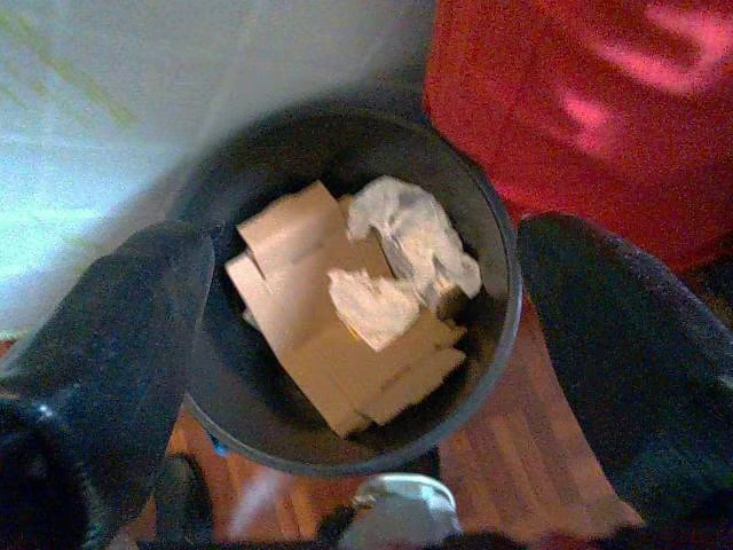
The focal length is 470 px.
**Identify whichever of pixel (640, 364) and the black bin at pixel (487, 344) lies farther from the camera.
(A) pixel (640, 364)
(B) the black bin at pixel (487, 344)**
(B)

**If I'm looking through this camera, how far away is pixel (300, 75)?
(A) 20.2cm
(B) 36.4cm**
(B)

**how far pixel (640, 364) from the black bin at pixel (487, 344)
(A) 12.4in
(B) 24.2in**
(A)

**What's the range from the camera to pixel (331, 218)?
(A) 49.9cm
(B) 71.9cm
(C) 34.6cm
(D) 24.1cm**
(A)

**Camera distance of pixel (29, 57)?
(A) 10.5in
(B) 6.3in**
(A)

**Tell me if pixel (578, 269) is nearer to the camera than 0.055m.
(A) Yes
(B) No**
(B)

